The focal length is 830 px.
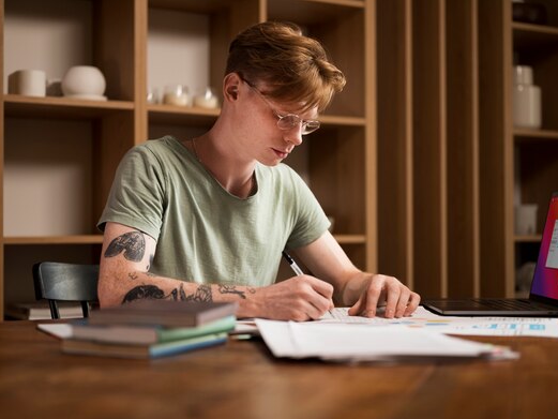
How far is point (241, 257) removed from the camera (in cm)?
213

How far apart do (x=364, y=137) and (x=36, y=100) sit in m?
1.29

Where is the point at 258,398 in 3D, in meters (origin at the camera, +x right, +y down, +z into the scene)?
(-0.02, 0.20, 0.88)

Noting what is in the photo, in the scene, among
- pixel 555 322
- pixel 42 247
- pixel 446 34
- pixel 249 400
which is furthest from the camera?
pixel 446 34

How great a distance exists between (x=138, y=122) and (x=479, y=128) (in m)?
1.67

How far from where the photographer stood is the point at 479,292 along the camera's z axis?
3.74 meters

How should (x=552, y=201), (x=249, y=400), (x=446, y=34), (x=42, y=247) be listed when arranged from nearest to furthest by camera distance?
(x=249, y=400), (x=552, y=201), (x=42, y=247), (x=446, y=34)

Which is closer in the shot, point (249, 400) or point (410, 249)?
point (249, 400)

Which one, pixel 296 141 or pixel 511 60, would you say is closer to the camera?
pixel 296 141

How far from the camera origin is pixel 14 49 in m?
3.15

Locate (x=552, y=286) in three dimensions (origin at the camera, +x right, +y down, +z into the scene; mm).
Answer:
(607, 171, 1825)

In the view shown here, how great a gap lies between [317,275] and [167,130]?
4.60ft

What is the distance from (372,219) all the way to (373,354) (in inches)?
91.4

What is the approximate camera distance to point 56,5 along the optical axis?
3.22 meters

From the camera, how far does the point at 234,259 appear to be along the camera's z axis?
2.12 m

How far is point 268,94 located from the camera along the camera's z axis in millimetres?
1956

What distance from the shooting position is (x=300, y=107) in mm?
1957

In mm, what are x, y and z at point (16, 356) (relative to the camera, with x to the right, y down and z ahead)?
(-365, 204, 1162)

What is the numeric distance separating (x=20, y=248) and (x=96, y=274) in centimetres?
119

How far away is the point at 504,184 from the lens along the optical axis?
365 centimetres

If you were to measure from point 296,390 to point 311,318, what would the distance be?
0.59m

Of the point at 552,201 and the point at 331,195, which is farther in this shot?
the point at 331,195

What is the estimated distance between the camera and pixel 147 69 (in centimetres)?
320
